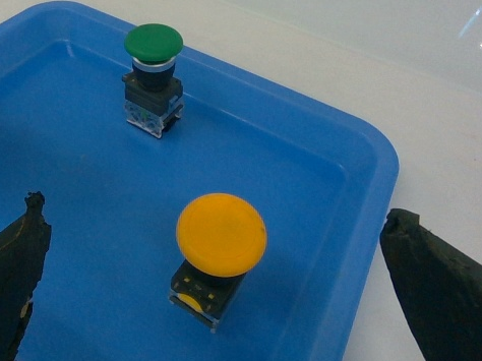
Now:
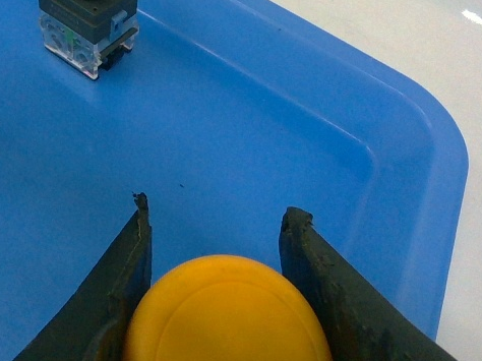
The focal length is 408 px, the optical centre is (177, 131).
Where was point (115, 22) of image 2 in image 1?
[171, 103]
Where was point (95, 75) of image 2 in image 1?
[159, 135]
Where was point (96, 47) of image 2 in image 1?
[160, 118]
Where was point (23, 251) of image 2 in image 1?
[131, 237]
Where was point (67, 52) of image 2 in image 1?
[142, 123]
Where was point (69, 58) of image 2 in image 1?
[143, 126]
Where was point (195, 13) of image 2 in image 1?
[219, 91]
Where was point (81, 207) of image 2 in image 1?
[161, 212]
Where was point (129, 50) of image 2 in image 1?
[179, 118]
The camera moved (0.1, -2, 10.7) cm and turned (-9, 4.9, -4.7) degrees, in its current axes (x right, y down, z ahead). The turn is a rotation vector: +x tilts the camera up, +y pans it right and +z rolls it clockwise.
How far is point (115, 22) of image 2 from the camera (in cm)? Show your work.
Match in image 1: (171, 103)
Lens distortion: small
With the camera's turn undone = (171, 103) rotated by (9, -4.9, 4.7) degrees = (140, 35)
Parallax in x = 140 − 115 = 25 px
Pixels from centre = 140 − 177 = -37 px
Depth = (focal length × move right − pixels from centre × move ahead) / parallax = (408 × 0.1 − (-37) × 10.7) / 25 = (40.8 − (-395.9)) / 25 = 436.7 / 25 = 17.5 cm
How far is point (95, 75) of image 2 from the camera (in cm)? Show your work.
Match in image 1: (159, 135)
Lens distortion: small
With the camera's turn undone = (159, 135) rotated by (9, -4.9, 4.7) degrees = (126, 67)
Parallax in x = 126 − 95 = 31 px
Pixels from centre = 126 − 177 = -51 px
Depth = (focal length × move right − pixels from centre × move ahead) / parallax = (408 × 0.1 − (-51) × 10.7) / 31 = (40.8 − (-545.7)) / 31 = 586.5 / 31 = 18.9 cm
